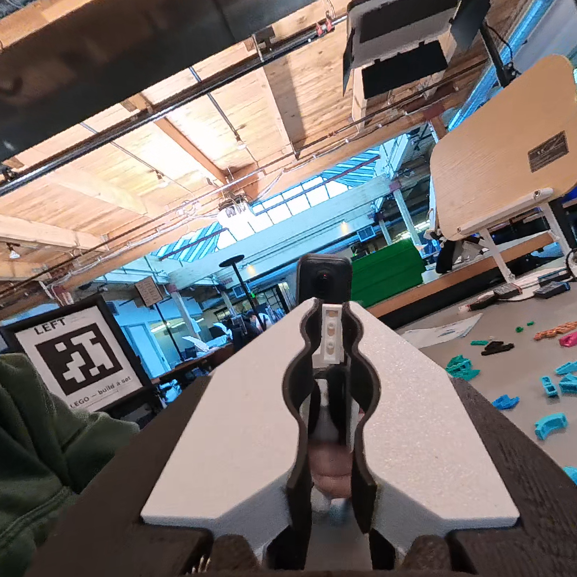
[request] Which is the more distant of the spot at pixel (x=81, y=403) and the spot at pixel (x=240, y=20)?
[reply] The spot at pixel (x=240, y=20).
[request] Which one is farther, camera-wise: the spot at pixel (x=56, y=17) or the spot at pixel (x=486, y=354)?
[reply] The spot at pixel (x=56, y=17).
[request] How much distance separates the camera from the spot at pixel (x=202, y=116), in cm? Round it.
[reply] About 497 cm.
